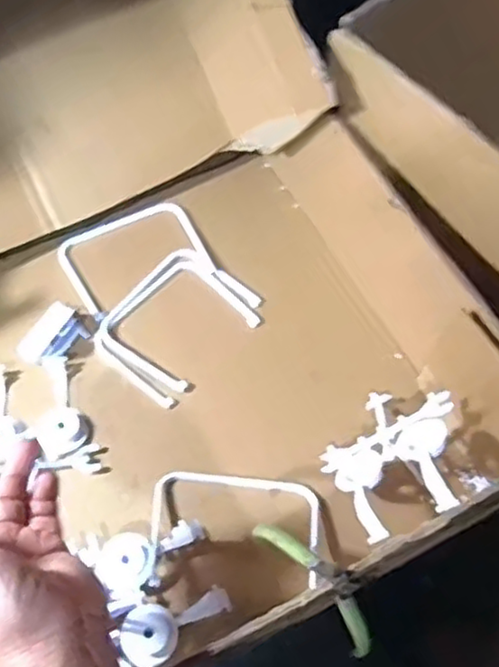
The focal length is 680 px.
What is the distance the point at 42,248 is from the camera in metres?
0.667

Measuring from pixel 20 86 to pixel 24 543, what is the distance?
0.471 metres

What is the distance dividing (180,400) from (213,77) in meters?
0.322

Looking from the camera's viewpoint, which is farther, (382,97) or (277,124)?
(277,124)

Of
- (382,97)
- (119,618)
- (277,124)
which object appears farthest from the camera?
(277,124)

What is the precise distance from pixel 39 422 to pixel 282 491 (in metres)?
0.218

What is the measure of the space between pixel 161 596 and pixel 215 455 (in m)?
0.126

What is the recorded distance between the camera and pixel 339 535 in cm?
56.6

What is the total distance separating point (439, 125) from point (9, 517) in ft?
1.397

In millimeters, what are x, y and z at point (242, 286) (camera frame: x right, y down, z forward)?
(-7, -46, 664)

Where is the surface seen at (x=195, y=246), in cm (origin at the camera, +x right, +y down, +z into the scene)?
(-5.5, -8.8, 68.1)

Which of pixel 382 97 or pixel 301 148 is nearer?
pixel 382 97

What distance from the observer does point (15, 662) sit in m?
0.287

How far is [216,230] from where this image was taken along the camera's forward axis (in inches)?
27.06

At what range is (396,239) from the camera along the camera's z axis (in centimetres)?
58.6

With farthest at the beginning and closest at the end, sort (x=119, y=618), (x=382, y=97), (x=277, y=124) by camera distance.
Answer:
(x=277, y=124) > (x=382, y=97) > (x=119, y=618)

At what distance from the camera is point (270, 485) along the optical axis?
58.0cm

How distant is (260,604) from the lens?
21.47 inches

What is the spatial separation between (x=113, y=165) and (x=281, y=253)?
19.0 centimetres

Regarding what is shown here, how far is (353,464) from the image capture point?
0.560m

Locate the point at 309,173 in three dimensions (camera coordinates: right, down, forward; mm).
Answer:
(59, -159, 684)

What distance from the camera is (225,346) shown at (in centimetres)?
63.9

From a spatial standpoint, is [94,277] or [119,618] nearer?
[119,618]
